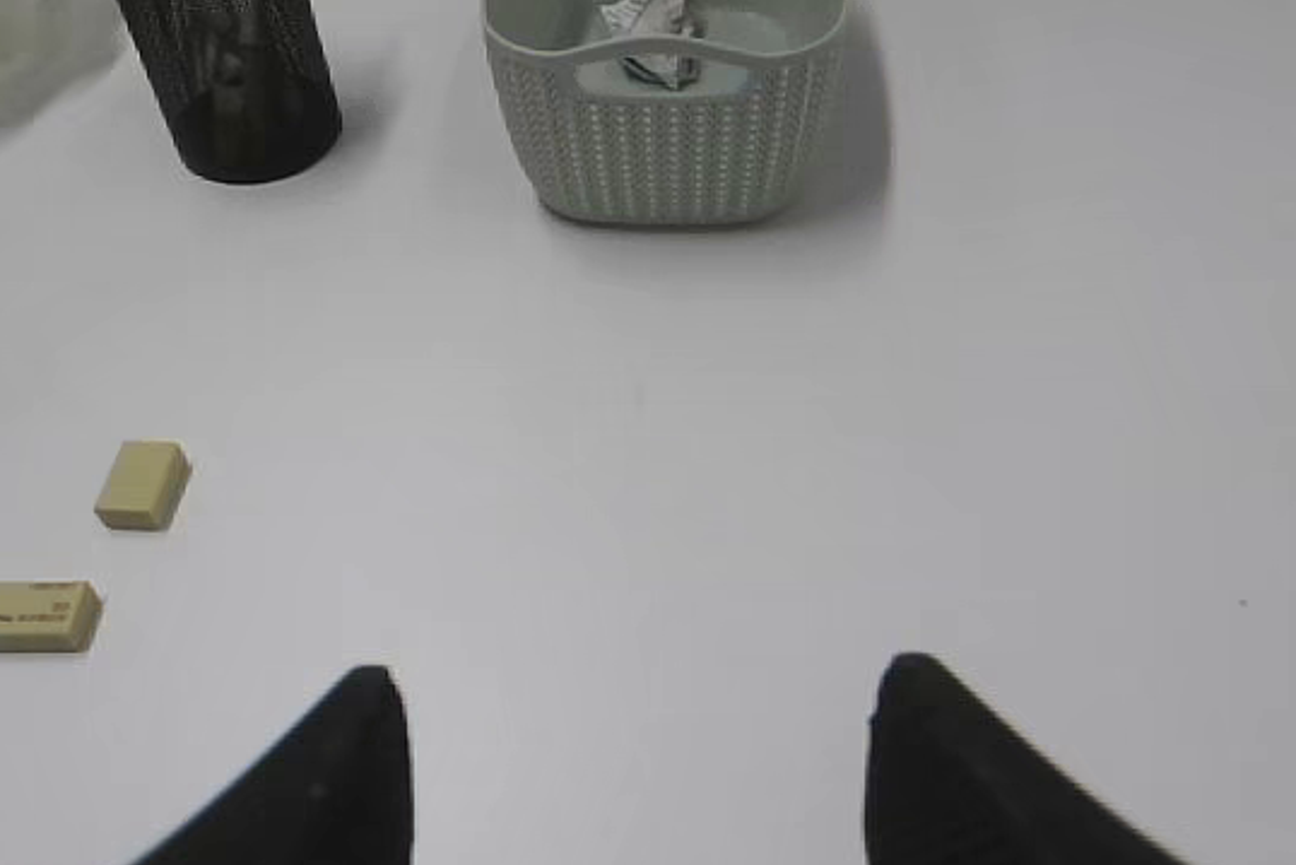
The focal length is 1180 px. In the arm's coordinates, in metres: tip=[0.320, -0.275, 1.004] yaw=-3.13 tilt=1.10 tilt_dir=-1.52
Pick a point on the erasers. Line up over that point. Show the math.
Erasers: at (140, 485)
Going straight down, the gripper lands: below the picture
Offset right in the picture ≈ -0.187 m
Offset up in the picture ≈ 0.216 m
Picture right, in the arm's axes = (cos(yaw), sin(yaw)) = (cos(-3.13), sin(-3.13)) = (-1.000, -0.012)
Picture up, in the arm's axes = (-sin(yaw), cos(yaw)) = (0.012, -1.000)
Move = offset right × picture right + offset up × picture up = -0.187 × (-1.000, -0.012) + 0.216 × (0.012, -1.000) = (0.190, -0.214) m
Goal = tip + move = (0.320, -0.275) + (0.190, -0.214) = (0.510, -0.489) m
Length of the move = √(0.190² + (-0.214)²) = 0.286 m
Lined up before the move (within 0.02 m)? 0.286 ≥ 0.02, so no
